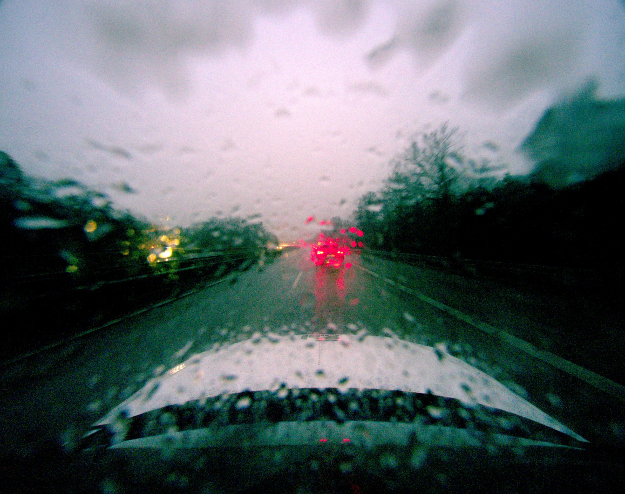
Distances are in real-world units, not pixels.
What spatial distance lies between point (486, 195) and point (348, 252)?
11.2 metres

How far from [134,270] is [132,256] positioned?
1.54 ft

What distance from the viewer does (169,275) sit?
10.1 metres

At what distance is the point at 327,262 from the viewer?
44.8 feet

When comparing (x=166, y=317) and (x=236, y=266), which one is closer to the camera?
(x=166, y=317)

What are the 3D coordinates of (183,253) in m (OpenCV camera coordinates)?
(-6.45, 0.38, 11.33)

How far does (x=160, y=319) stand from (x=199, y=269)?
8417 millimetres

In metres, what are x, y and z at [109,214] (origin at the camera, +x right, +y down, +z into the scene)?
(-31.97, -4.80, 36.04)

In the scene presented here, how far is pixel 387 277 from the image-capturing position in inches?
412

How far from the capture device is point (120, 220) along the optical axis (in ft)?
151

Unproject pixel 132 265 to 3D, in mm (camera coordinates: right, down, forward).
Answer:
(-6845, 732, 8672)

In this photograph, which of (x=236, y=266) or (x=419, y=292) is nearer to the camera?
(x=419, y=292)

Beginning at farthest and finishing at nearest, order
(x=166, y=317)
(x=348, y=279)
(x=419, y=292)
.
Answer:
(x=348, y=279), (x=419, y=292), (x=166, y=317)

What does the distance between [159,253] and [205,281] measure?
7.76ft

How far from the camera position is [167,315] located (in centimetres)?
537

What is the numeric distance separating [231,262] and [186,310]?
13051 mm

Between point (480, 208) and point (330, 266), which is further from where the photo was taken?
point (480, 208)

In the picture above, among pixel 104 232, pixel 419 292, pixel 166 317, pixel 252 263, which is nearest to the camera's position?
pixel 166 317

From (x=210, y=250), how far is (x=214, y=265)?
212cm

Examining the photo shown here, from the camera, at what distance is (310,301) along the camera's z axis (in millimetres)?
6592

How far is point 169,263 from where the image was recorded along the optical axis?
10183 millimetres

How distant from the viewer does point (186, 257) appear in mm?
11556

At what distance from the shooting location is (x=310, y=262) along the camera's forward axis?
1383 cm
